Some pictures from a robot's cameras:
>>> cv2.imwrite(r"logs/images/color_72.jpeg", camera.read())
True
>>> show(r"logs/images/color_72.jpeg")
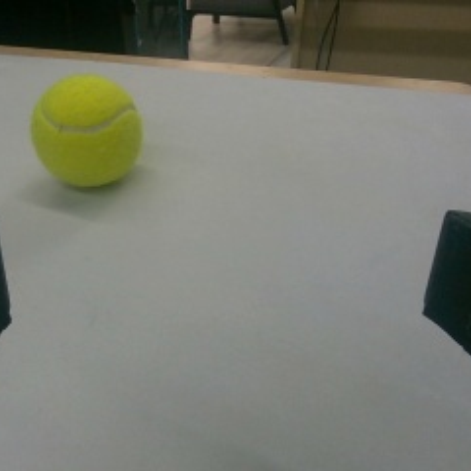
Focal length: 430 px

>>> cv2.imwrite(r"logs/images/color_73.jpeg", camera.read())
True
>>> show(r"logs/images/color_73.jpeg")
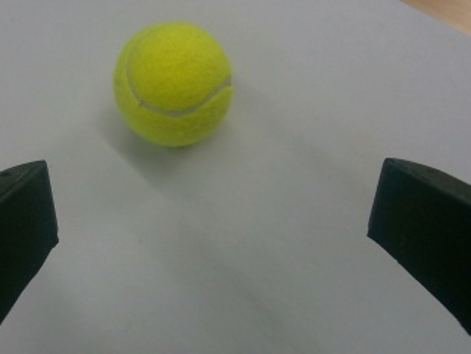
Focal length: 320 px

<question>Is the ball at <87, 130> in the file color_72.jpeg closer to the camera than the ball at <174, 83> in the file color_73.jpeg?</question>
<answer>nope</answer>
